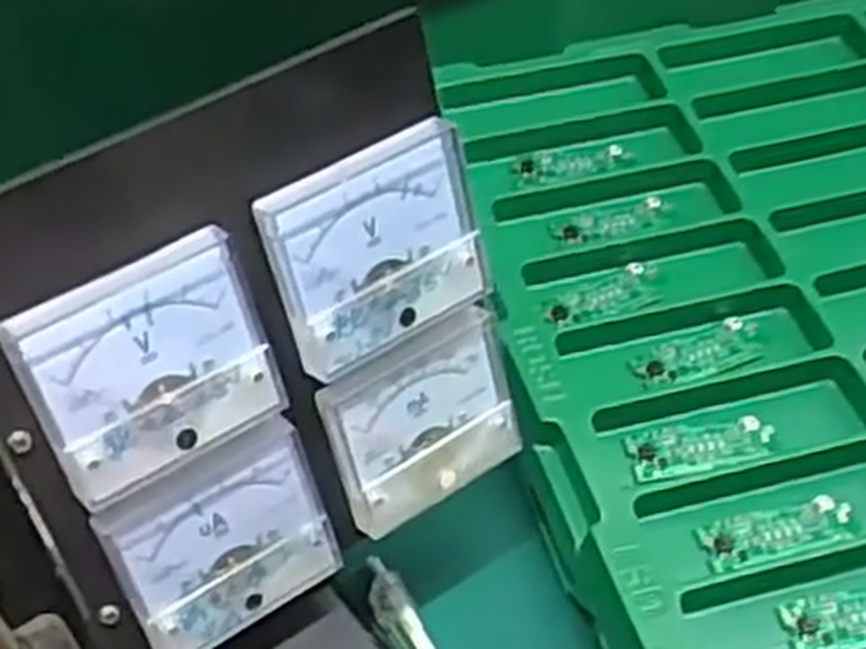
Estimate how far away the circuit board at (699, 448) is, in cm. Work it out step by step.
Edges: (628, 459), (775, 429)
True span ≈ 5.9 cm
Apparent span = √((775 - 628)² + (459 - 429)²) = 150 px
Focal length ≈ 1120 px
Distance from the camera = focal length × true span / apparent span = 1120 × 5.9 / 150 = 44.1 cm
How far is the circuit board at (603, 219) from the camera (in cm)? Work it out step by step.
Edges: (552, 237), (671, 206)
True span ≈ 5.7 cm
Apparent span = √((671 - 552)² + (237 - 206)²) = 123 px
Distance from the camera = focal length × true span / apparent span = 1120 × 5.7 / 123 = 51.9 cm
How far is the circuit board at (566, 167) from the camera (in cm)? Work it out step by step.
Edges: (512, 173), (633, 153)
True span ≈ 6.0 cm
Apparent span = √((633 - 512)² + (173 - 153)²) = 123 px
Distance from the camera = focal length × true span / apparent span = 1120 × 6.0 / 123 = 54.6 cm
